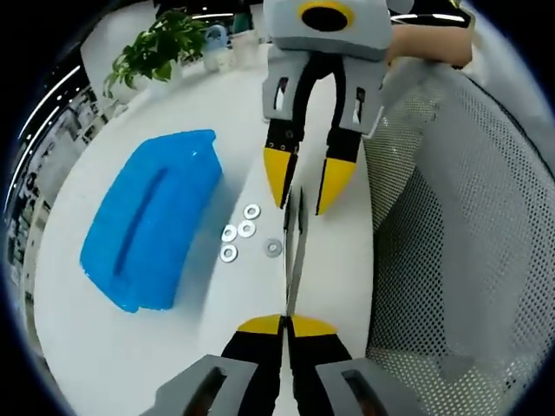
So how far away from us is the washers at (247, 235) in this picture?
154 millimetres

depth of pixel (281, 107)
111 millimetres

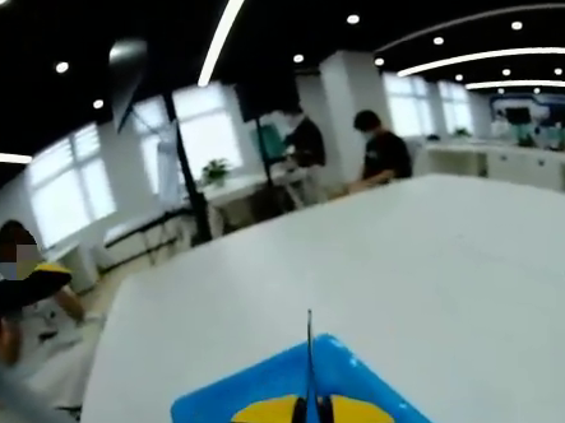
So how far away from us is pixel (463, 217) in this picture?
470 millimetres

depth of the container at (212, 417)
133 millimetres

